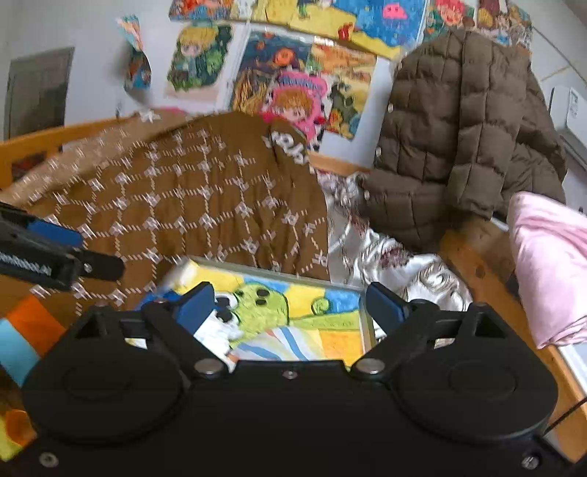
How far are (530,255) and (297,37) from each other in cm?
110.3

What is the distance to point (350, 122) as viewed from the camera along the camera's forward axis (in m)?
1.024

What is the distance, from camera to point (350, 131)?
1036 millimetres

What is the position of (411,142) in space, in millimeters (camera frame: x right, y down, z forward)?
(295, -266, 648)

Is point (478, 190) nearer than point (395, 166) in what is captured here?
Yes

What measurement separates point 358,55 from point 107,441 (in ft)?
4.074

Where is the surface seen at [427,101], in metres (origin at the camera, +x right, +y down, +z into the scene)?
(0.339, -0.375, 0.600)

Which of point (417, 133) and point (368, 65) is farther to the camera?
point (368, 65)

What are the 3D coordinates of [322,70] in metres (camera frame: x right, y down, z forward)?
(0.094, -0.699, 0.948)

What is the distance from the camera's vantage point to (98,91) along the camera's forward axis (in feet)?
2.983

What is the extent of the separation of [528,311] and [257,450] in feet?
1.402

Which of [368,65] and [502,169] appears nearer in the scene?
[502,169]

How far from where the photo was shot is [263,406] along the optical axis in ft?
0.157

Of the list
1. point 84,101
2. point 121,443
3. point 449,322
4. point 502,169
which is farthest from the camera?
point 84,101

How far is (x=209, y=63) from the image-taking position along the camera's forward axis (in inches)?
36.22

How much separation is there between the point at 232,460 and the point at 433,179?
71.9cm

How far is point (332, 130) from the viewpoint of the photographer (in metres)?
1.036

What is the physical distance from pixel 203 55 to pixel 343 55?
1.926ft

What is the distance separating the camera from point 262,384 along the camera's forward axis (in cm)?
5.5

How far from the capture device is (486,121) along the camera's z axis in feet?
1.562

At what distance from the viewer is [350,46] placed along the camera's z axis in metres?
0.910

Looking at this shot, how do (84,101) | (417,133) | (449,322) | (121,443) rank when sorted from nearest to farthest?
1. (121,443)
2. (449,322)
3. (417,133)
4. (84,101)

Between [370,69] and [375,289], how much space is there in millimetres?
1134
